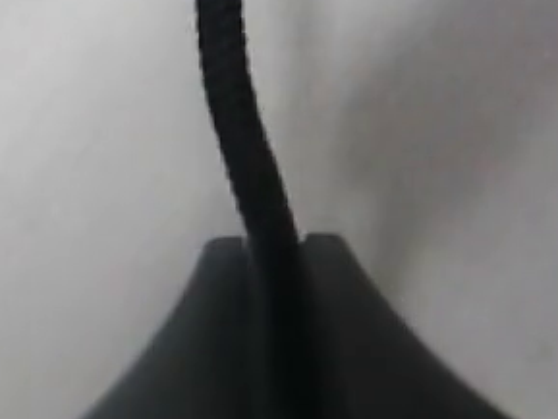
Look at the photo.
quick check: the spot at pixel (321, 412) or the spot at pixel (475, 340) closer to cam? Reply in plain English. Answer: The spot at pixel (321, 412), it seems.
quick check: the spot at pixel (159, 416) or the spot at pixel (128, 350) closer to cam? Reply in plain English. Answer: The spot at pixel (159, 416), it seems.
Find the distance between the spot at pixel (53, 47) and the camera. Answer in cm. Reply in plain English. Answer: 16.2 centimeters from the camera.
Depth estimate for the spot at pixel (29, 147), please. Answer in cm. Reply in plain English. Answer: About 16.9 centimeters from the camera.
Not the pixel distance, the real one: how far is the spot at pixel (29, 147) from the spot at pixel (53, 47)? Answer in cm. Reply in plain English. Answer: Around 1.9 centimeters.
